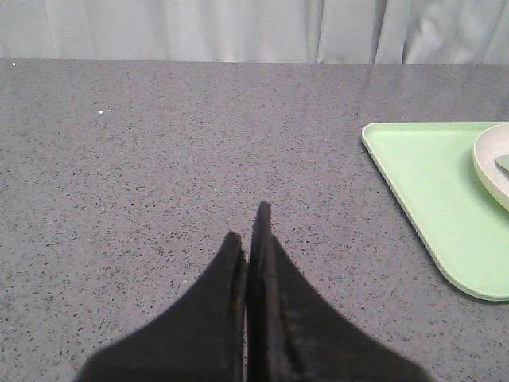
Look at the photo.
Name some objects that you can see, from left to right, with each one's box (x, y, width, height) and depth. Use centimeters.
green cutting board: [362, 122, 147, 179]; 46.3 cm
white bowl: [473, 123, 36, 87]; 48.9 cm

